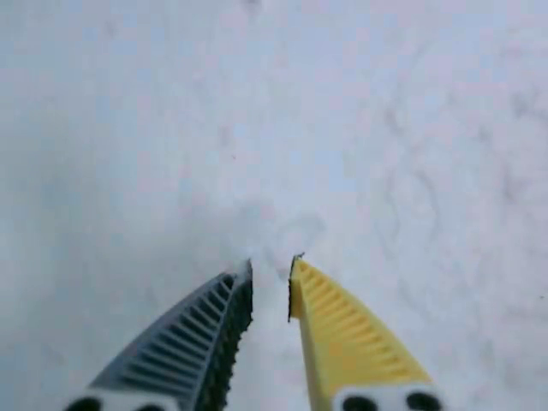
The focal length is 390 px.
In the comparison between the spot at pixel (259, 56) and the spot at pixel (533, 244), the closer to the camera is the spot at pixel (533, 244).
In the comparison between the spot at pixel (509, 217) and the spot at pixel (19, 118), the closer to the camera is the spot at pixel (509, 217).
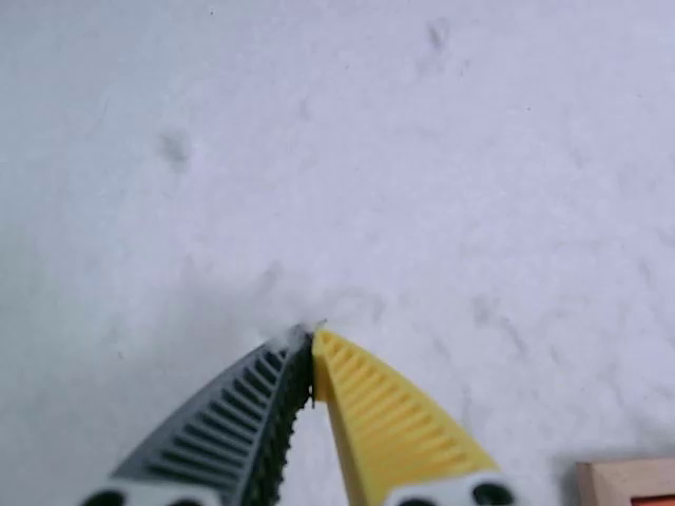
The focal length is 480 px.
In the comparison between the spot at pixel (462, 109) and the spot at pixel (199, 481), the closer to the camera is the spot at pixel (199, 481).
In the comparison between the spot at pixel (188, 439) and the spot at pixel (324, 89), the closer to the camera is the spot at pixel (188, 439).
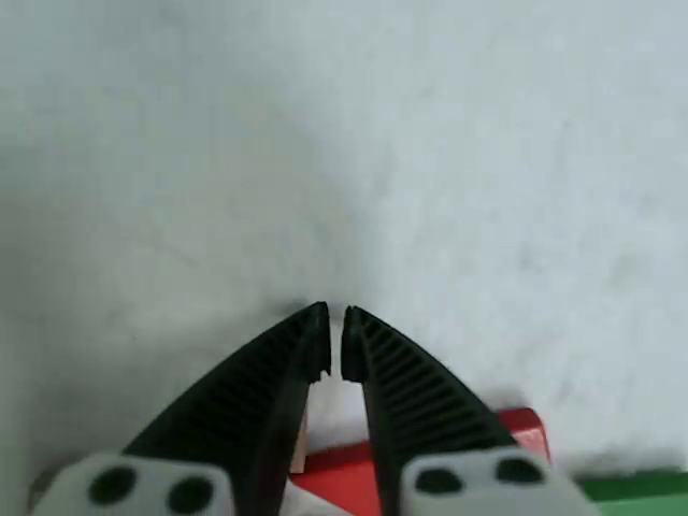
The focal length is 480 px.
In the comparison between the spot at pixel (227, 446) and the spot at pixel (640, 31), the closer to the camera is the spot at pixel (227, 446).
In the comparison between the spot at pixel (267, 382) and the spot at pixel (171, 466), the closer to the camera is the spot at pixel (171, 466).
